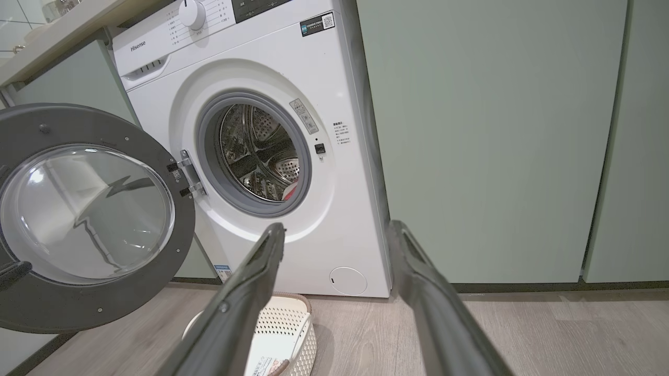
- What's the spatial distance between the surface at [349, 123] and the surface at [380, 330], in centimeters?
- 53.8 centimeters
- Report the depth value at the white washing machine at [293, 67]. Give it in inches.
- 20.6 inches
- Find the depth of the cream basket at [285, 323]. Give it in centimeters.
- 68.8 centimeters
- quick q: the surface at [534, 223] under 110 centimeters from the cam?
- yep
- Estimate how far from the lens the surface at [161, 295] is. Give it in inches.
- 42.2 inches
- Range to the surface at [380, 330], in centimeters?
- 66.8 centimeters
